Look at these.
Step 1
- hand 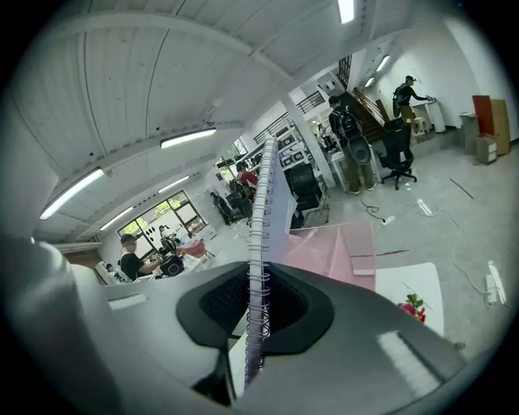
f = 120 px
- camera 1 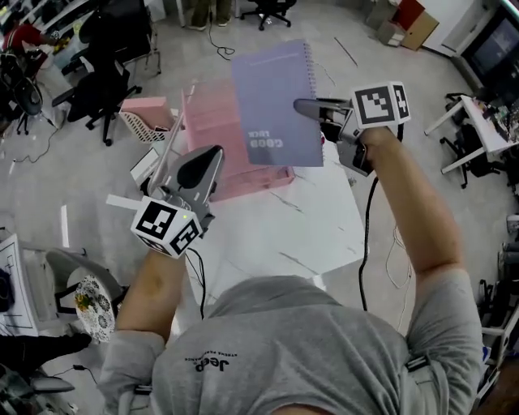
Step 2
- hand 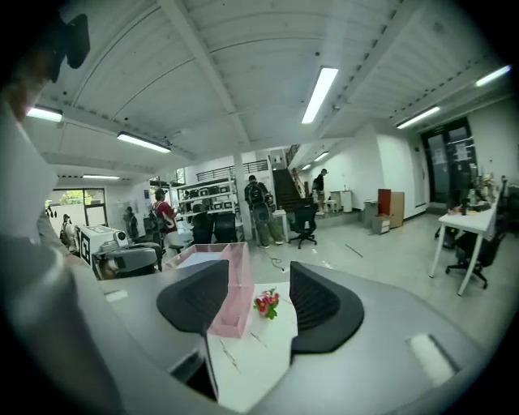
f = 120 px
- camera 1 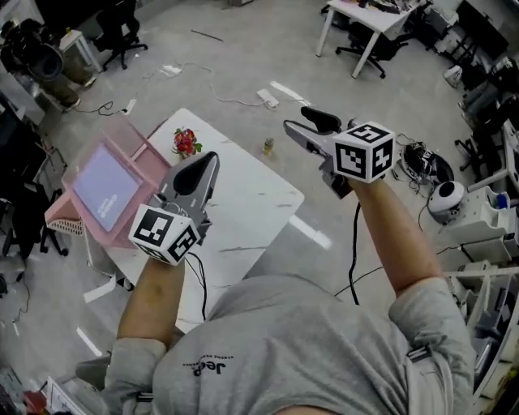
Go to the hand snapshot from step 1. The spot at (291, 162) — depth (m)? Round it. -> 2.8 m
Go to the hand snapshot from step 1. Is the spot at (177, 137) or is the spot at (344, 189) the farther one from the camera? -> the spot at (344, 189)
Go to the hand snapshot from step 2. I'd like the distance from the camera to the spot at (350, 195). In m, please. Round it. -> 3.5 m
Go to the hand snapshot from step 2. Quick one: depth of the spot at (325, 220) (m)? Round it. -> 3.5 m
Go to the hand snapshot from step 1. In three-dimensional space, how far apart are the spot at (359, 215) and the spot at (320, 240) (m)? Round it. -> 1.8 m
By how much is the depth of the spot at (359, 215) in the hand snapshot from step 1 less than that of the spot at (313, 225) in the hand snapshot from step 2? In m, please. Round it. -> 0.9 m
